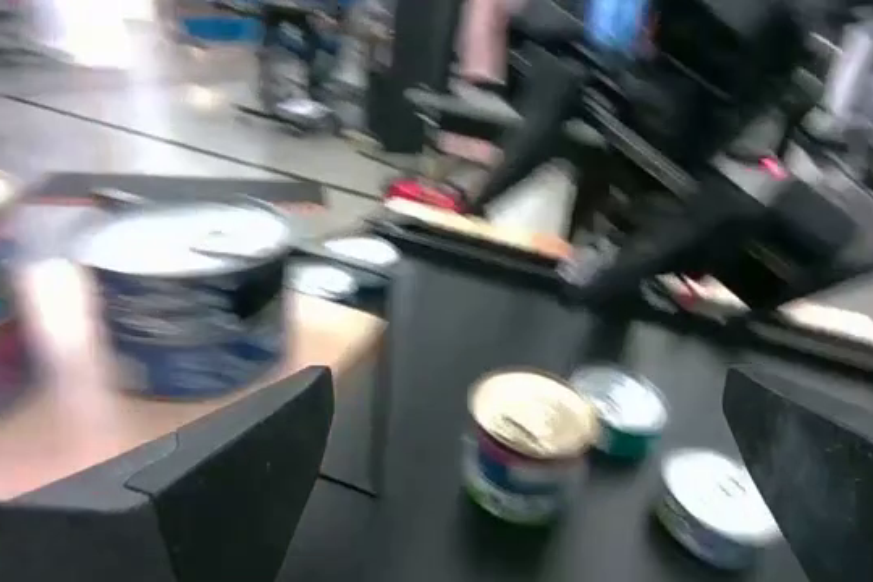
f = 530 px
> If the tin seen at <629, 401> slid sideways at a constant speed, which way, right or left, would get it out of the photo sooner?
Right.
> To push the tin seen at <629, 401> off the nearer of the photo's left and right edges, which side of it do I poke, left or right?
Left.
